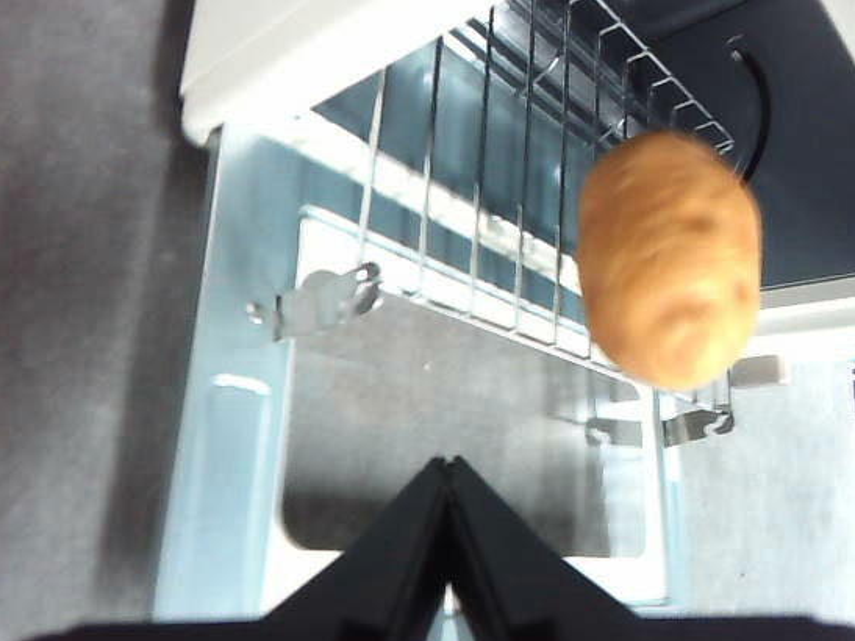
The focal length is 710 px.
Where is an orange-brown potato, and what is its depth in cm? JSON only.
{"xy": [669, 249], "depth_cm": 24.7}
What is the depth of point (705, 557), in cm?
50.2
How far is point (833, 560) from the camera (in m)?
0.711
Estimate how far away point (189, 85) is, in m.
0.218
